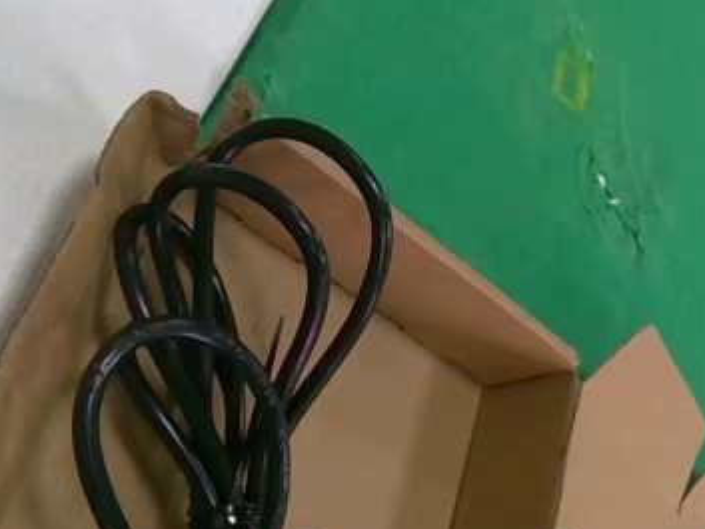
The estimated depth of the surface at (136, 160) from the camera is 0.242 m.
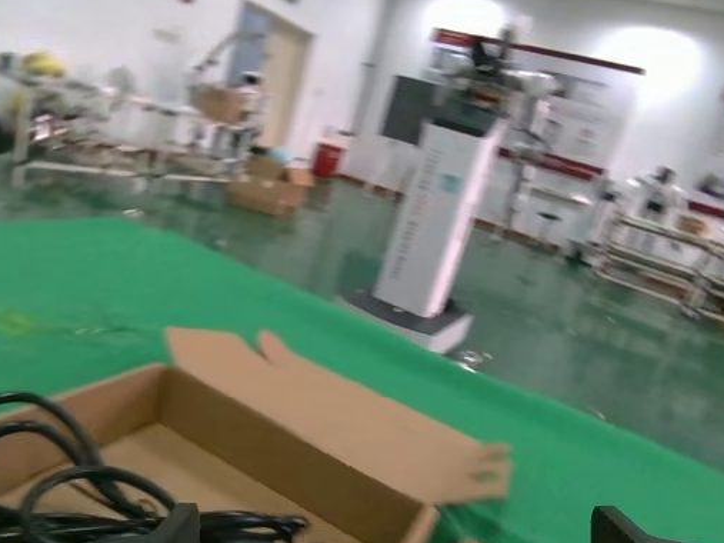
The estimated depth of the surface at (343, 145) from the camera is 7.113 m.
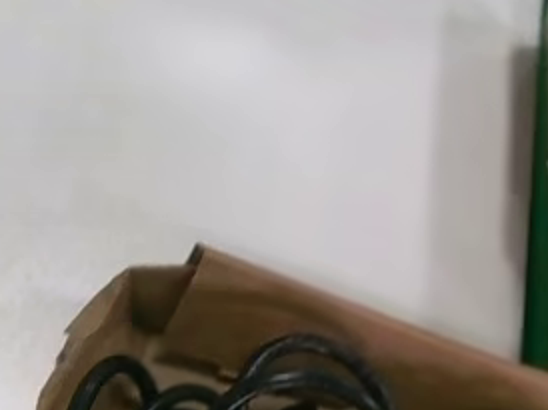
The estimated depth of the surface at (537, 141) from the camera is 0.448 m.
